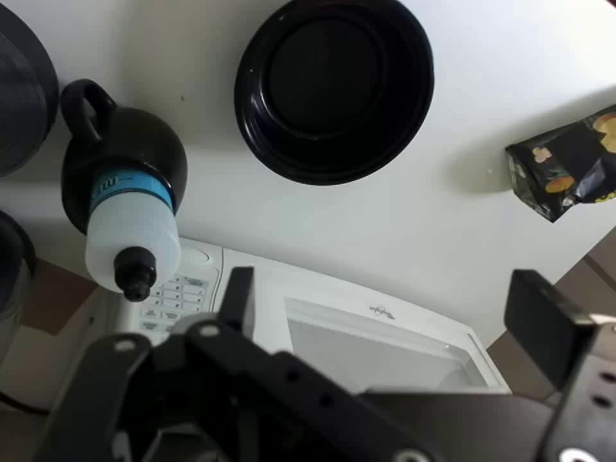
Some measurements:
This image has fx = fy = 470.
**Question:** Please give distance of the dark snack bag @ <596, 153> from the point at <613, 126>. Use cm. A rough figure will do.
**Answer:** Somewhere around 3 centimetres.

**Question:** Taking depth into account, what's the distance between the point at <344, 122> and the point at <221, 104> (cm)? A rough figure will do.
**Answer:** Around 13 centimetres, point to point.

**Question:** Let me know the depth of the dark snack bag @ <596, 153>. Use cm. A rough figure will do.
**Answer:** It's about 52 centimetres away.

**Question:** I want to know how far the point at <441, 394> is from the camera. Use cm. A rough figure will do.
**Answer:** 10 centimetres from the camera.

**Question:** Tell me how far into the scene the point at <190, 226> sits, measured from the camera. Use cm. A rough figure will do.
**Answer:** The camera is 53 centimetres from the point at <190, 226>.

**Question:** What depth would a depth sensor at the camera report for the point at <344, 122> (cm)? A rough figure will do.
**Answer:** 48 centimetres, roughly.

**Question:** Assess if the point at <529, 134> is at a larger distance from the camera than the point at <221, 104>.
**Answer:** Yep

